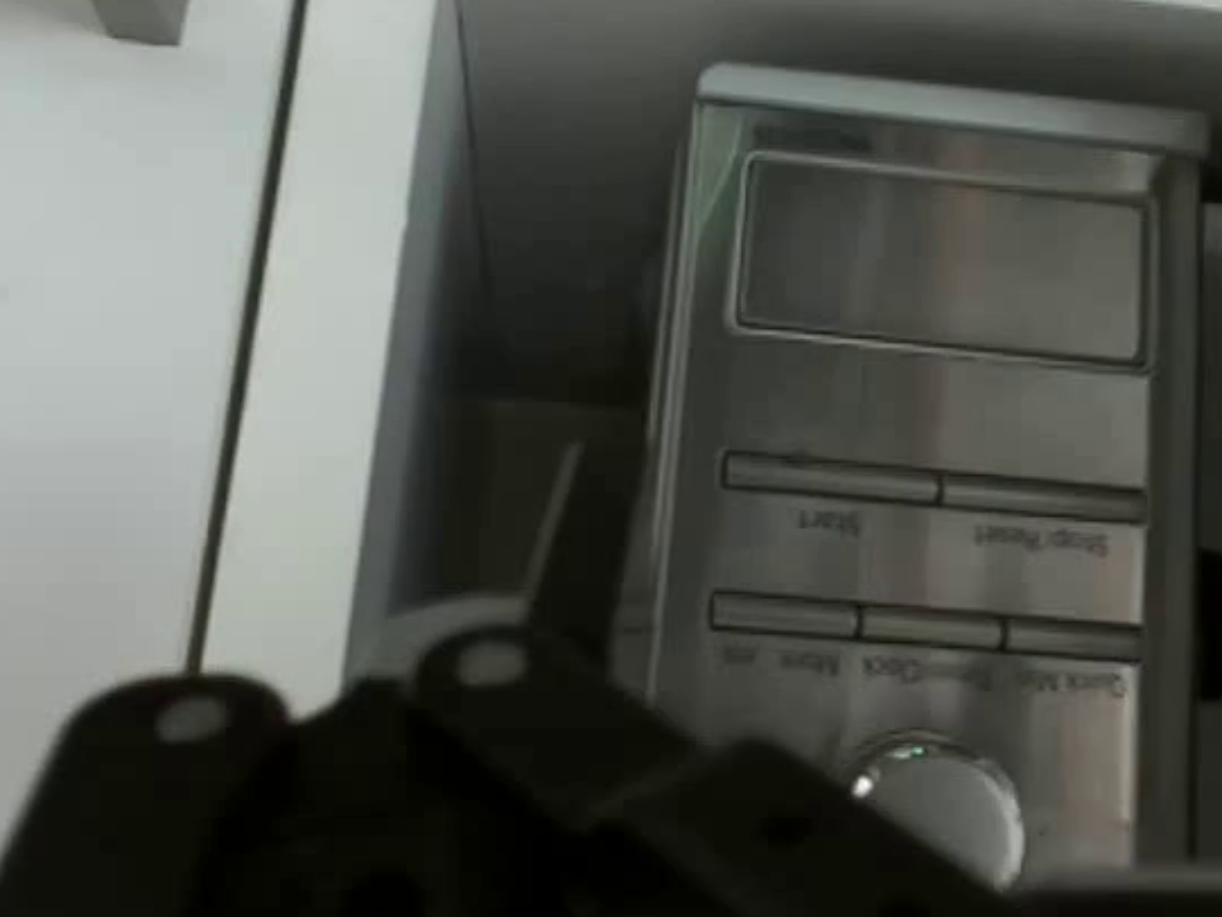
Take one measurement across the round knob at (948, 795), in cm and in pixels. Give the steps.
True size ≈ 2.5 cm
Endpoints: (875, 747), (1024, 845)
Size in pixels = √((1024 − 875)² + (845 − 747)²) = 178 px
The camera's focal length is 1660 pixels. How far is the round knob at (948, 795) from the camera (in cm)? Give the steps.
Depth = focal length × true size / size in pixels = 1660 × 2.5 / 178 = 23.3 cm
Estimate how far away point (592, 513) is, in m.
0.138
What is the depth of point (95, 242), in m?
0.243
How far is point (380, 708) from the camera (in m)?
0.116
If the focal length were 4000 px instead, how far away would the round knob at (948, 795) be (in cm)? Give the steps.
Depth = focal length × true size / size in pixels = 4000 × 2.5 / 178 = 56.2 cm
